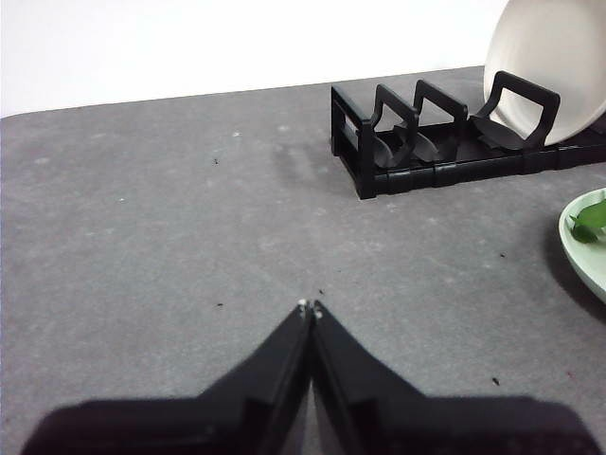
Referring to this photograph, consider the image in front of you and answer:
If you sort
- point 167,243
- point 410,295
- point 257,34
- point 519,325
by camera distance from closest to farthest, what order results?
1. point 519,325
2. point 410,295
3. point 167,243
4. point 257,34

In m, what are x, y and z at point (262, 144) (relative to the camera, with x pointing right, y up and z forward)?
(-0.060, 0.106, 0.545)

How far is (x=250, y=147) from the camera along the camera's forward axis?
541 millimetres

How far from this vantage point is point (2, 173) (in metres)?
0.506

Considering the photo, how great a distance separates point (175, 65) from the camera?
2.315 ft

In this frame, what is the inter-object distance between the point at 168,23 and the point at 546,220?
60.4 centimetres

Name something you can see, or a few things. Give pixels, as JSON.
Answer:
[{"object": "rack", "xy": [379, 142]}]

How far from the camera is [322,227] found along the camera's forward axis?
1.269 ft

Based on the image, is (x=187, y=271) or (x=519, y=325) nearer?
(x=519, y=325)

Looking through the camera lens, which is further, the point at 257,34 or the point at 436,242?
the point at 257,34

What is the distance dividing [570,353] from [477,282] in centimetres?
7.4

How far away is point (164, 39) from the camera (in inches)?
26.82

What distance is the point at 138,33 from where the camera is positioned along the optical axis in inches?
26.35

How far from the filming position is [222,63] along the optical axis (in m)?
0.721

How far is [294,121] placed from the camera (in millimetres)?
608

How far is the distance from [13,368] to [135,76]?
55.2cm

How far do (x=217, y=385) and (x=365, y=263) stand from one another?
0.869 feet

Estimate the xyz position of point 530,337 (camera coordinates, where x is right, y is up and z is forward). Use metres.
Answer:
(0.139, -0.069, 0.272)
